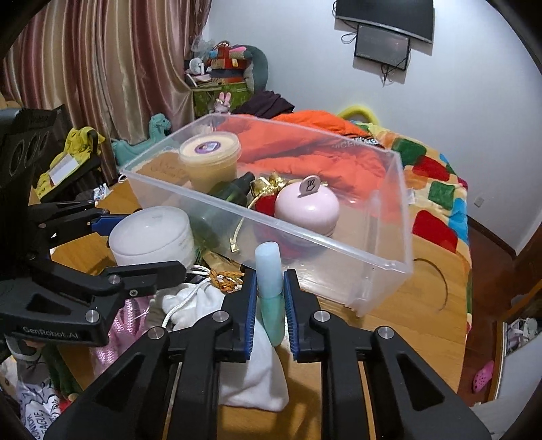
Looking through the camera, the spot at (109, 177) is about one hundred thirty-six centimetres away.
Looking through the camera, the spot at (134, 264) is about eleven centimetres away.
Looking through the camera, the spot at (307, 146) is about twenty-four centimetres away.
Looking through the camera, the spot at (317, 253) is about twelve centimetres away.
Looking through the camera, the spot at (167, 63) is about one hundred twenty-five centimetres away.
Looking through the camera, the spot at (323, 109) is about one hundred fifty-three centimetres away.
